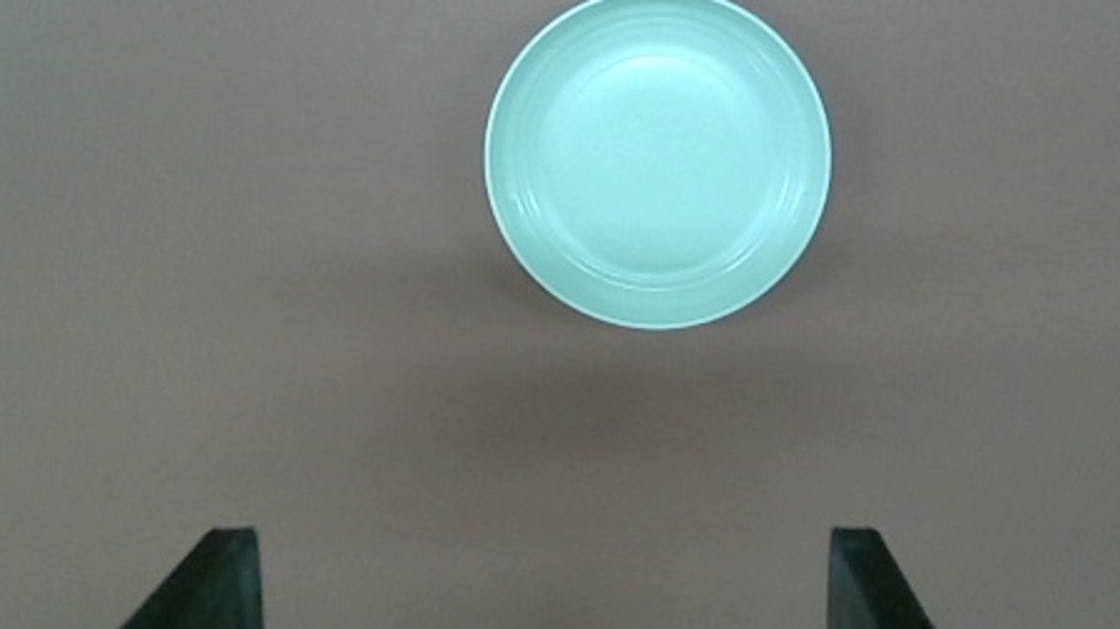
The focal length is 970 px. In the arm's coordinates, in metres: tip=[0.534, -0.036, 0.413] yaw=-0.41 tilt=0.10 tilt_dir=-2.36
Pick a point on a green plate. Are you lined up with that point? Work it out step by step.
Green plate: at (658, 147)
Going straight down, the gripper lands at: (615, 165)
Error right in the picture ≈ 0.025 m
Error up in the picture ≈ 0.010 m
Picture right, in the arm's axes = (cos(yaw), sin(yaw)) = (cos(-0.41), sin(-0.41)) = (0.917, -0.399)
Picture up, in the arm's axes = (-sin(yaw), cos(yaw)) = (0.399, 0.917)
Move = error right * picture right + error up * picture up = 0.025 * (0.917, -0.399) + 0.010 * (0.399, 0.917) = (0.027, -0.001) m
New position = tip + move = (0.534, -0.036) + (0.027, -0.001) = (0.561, -0.037) m
Distance to move = sqrt(0.027^2 + (-0.001)^2) = 0.027 m
Lined up (within 0.02 m)? 0.027 >= 0.02, so no
